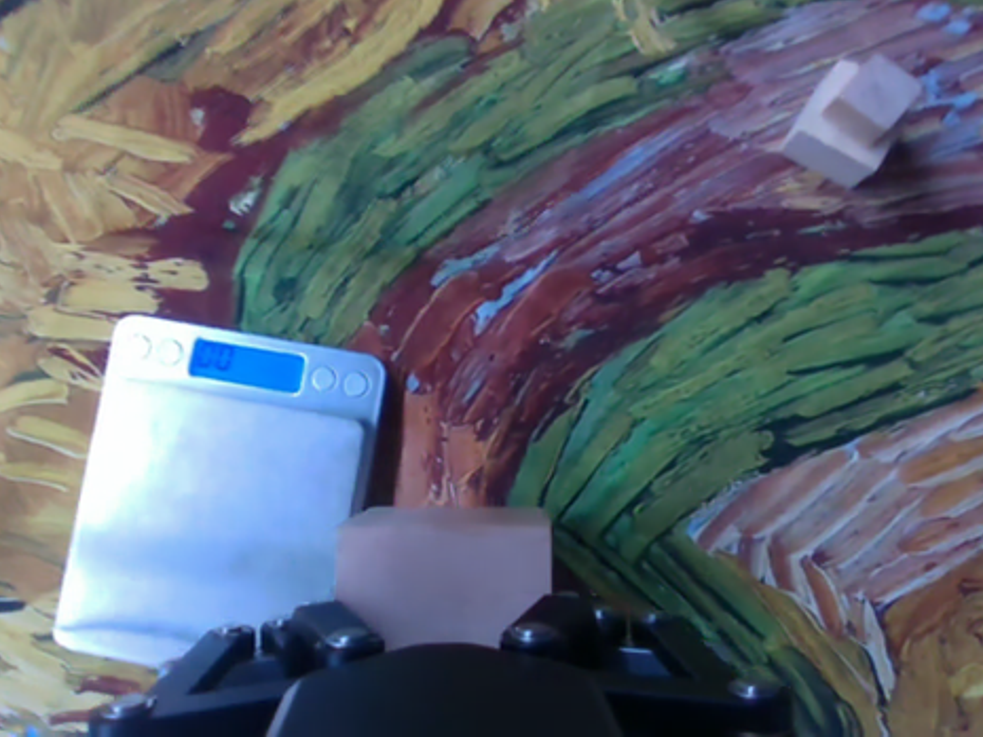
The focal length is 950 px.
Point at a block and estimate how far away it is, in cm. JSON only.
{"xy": [872, 102], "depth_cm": 30.5}
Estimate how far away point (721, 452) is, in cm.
34.6
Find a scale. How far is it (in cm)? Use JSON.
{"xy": [229, 463], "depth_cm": 34.7}
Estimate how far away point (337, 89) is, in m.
0.37
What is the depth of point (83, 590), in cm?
34.8
